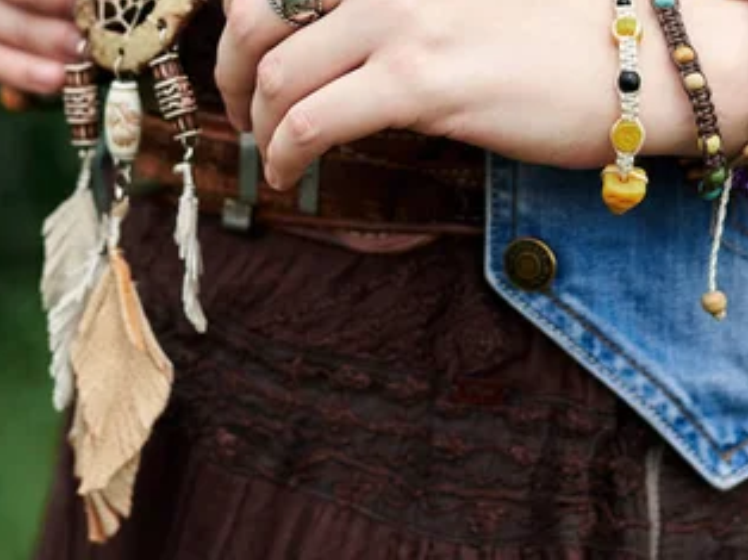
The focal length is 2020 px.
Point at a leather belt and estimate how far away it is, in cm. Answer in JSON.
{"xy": [334, 184], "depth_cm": 62.4}
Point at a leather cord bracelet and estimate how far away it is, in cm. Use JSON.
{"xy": [689, 79], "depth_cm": 55.0}
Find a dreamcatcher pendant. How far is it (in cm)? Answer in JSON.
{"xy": [82, 241], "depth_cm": 66.7}
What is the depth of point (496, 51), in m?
0.546
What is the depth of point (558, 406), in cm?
60.5
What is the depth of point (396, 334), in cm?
61.8
